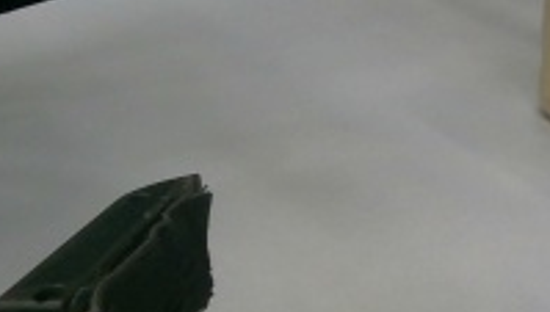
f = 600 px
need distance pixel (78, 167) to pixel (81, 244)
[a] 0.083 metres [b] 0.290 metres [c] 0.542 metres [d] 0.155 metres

b

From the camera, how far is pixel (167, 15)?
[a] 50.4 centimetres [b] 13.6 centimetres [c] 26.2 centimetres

a

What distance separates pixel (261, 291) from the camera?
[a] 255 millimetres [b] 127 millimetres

a

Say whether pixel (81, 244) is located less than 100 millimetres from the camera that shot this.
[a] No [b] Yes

b

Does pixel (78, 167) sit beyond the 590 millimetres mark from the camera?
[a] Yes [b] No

b

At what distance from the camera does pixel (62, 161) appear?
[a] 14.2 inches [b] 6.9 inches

a

